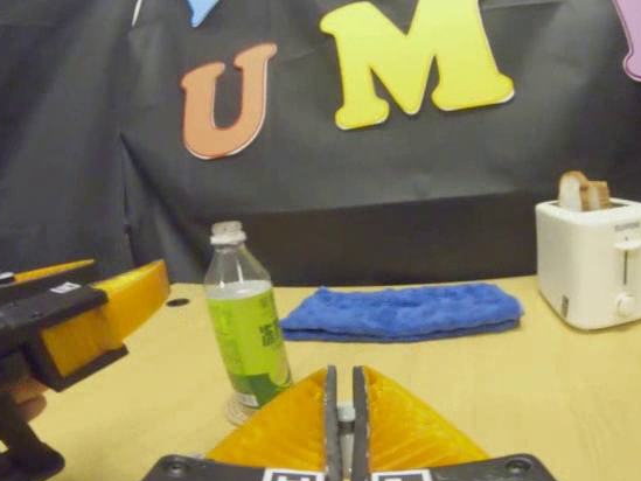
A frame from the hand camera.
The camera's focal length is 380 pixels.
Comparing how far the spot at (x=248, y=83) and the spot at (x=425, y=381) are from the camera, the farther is the spot at (x=248, y=83).
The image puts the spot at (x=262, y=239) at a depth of 79.7 centimeters.
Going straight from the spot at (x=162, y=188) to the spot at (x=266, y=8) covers 58.3 centimeters.
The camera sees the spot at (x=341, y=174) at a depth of 69.5 centimeters.
